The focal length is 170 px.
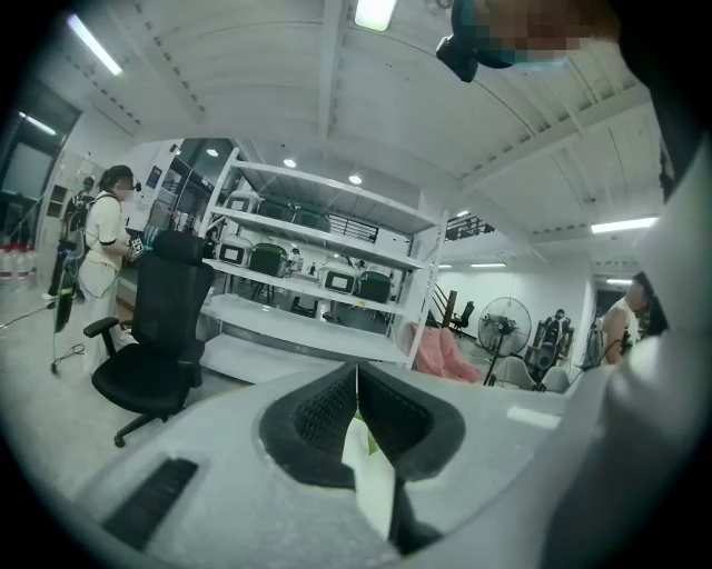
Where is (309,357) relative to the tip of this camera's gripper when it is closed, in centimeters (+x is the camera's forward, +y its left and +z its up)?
(168.6, 54.8, -84.1)

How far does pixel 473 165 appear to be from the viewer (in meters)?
1.680

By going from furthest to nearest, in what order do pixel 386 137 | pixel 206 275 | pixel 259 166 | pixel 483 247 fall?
pixel 483 247
pixel 386 137
pixel 259 166
pixel 206 275

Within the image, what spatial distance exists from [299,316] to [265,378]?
71.7 centimetres

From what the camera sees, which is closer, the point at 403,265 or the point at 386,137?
the point at 403,265

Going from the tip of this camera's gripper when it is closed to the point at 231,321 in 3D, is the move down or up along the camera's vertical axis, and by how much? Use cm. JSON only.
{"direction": "down", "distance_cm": 27.1}

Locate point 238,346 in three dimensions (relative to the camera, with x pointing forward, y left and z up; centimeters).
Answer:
(150.6, 125.5, -70.9)

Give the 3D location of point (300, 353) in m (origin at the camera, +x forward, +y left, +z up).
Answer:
(1.810, 0.649, -0.866)

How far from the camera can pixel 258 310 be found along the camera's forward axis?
59.02 inches

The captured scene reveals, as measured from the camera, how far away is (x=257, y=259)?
4.173ft

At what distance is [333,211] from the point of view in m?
1.792

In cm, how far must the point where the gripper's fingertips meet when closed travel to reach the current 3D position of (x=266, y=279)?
124.8

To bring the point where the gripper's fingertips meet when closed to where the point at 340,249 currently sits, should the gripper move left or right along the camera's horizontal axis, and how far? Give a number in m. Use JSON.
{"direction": "left", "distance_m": 0.162}

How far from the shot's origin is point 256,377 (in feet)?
3.872

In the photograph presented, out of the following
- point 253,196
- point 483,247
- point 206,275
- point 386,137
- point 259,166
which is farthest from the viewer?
point 483,247

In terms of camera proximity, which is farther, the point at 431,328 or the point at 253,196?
the point at 431,328

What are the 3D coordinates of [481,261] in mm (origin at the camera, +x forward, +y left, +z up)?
(4664, -3983, 580)

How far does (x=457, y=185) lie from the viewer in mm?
2084

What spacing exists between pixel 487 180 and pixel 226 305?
3.229 meters

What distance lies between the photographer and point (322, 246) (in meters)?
1.729

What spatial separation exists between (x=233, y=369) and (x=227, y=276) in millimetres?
993

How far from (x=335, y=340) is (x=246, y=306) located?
94.9 cm

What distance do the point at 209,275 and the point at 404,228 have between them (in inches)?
72.27

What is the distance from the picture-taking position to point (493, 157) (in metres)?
1.410

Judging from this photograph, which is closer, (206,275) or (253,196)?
(206,275)

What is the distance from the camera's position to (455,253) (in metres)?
5.295

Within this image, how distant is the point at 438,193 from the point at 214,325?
132.80 inches
